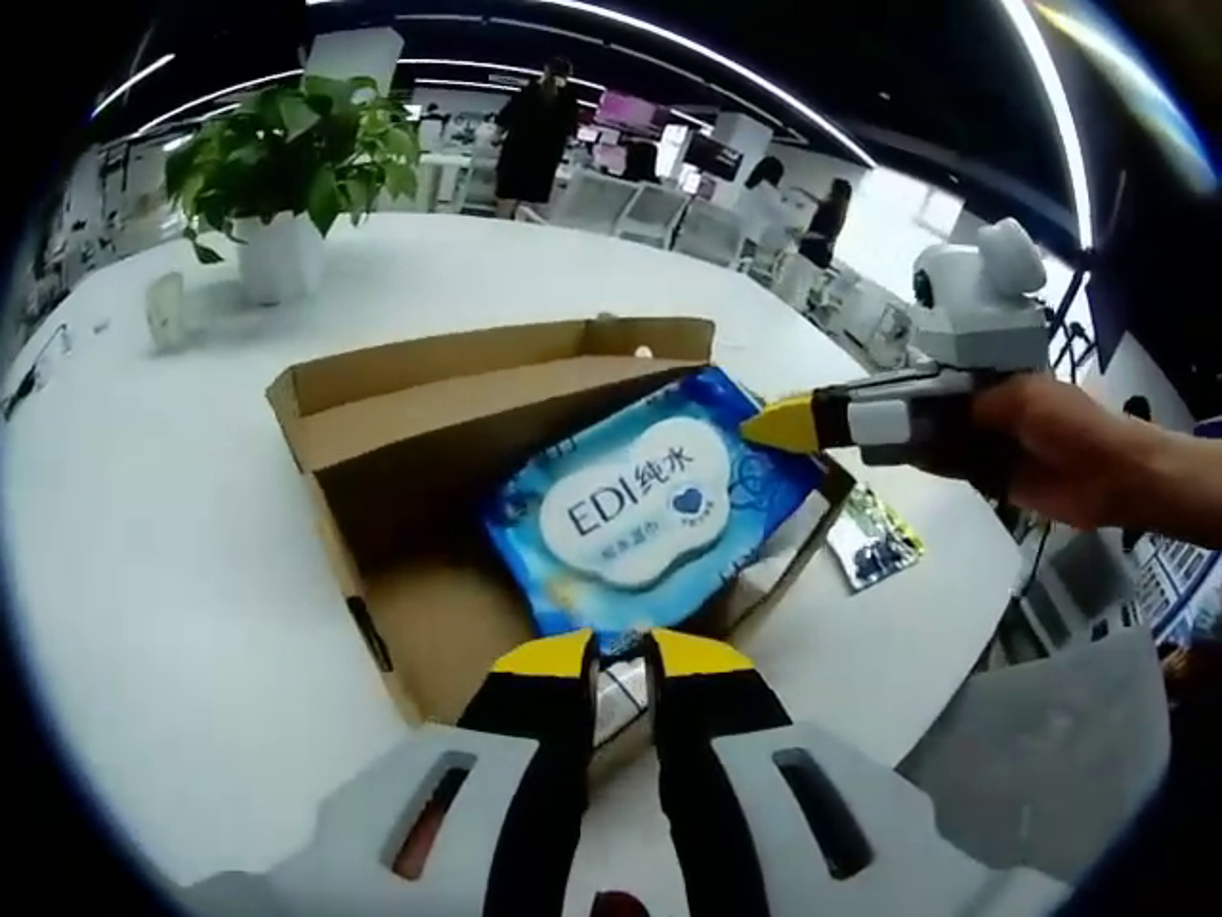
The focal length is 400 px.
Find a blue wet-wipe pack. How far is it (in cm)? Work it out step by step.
Pixel: (625, 524)
Edges: (610, 417), (707, 599)
Apparent size = √((707 − 610)² + (599 − 417)²) = 206 px
Actual size ≈ 11.4 cm
Depth = focal length × actual size / apparent size = 400 × 11.4 / 206 = 22.1 cm
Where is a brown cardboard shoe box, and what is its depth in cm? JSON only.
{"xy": [405, 430], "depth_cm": 17.4}
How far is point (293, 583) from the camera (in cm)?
16.5
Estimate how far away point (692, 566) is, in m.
0.195
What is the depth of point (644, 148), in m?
2.217
